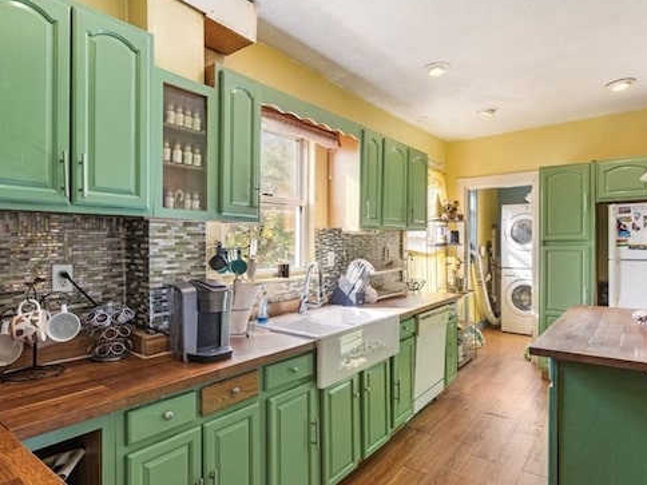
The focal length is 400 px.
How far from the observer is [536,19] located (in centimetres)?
222

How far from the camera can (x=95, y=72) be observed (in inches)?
57.3

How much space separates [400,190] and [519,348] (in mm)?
2866

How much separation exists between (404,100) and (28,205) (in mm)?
2950

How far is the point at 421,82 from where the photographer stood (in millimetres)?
3084

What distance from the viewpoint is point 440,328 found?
3121 mm

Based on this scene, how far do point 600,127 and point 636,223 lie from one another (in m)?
1.11

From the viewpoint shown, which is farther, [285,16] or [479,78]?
[479,78]

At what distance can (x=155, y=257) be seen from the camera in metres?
1.74

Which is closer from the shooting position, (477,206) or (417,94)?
(417,94)

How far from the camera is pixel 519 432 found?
8.77 ft

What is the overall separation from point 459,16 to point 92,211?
6.73 feet

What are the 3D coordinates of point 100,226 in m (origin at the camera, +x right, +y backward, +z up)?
(-0.95, -1.73, 0.07)

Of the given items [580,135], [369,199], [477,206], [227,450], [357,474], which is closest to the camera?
[227,450]

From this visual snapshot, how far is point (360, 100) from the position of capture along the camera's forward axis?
3.42 metres

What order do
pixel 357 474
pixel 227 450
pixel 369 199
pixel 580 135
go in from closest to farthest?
pixel 227 450
pixel 357 474
pixel 369 199
pixel 580 135

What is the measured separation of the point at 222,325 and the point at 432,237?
3.25 metres

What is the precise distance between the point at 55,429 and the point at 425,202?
3.21 m

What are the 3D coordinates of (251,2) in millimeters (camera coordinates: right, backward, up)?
(-360, -2082, 1214)

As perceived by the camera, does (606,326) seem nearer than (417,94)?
Yes

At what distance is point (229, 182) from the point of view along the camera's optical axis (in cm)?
190

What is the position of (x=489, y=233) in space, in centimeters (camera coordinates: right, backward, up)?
(249, -595, 13)

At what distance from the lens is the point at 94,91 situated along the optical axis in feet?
4.76
